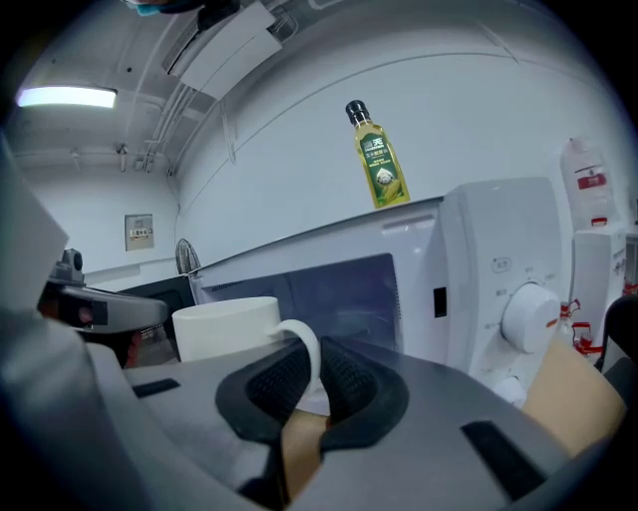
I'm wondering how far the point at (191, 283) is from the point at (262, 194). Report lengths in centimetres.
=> 98.2cm.
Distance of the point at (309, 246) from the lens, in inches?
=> 4.9in.
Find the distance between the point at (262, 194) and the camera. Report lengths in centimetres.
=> 101.2cm.
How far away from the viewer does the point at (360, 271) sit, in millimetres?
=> 379mm.
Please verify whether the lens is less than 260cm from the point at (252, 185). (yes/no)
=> Yes.
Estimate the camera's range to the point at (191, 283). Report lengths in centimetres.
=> 20.6cm.
